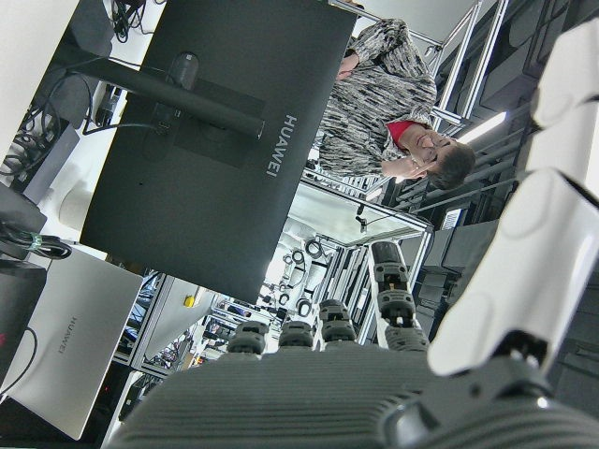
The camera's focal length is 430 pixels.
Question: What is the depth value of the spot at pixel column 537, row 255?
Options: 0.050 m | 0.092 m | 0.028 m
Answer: 0.092 m

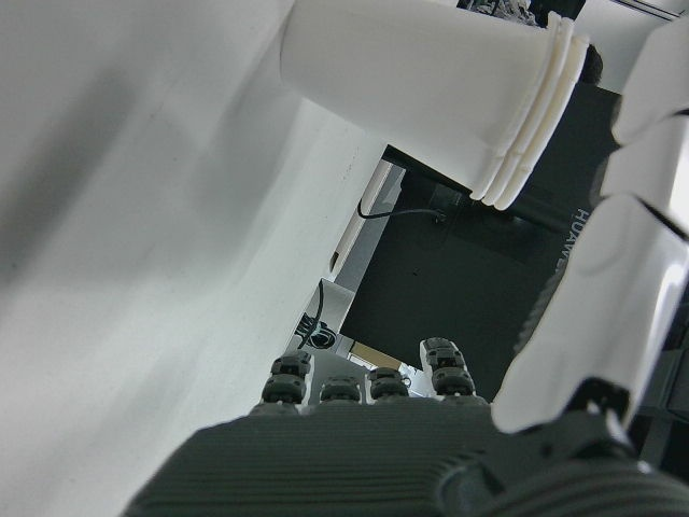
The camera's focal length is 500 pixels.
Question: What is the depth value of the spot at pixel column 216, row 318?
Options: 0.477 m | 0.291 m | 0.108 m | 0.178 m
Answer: 0.291 m

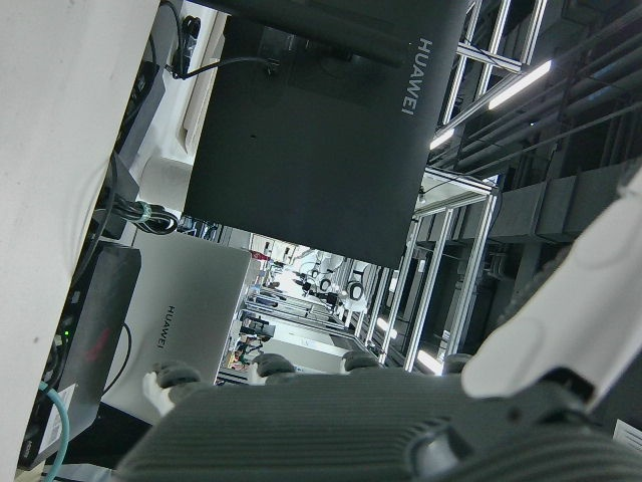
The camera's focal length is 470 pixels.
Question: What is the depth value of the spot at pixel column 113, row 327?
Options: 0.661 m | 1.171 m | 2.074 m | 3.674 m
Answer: 0.661 m

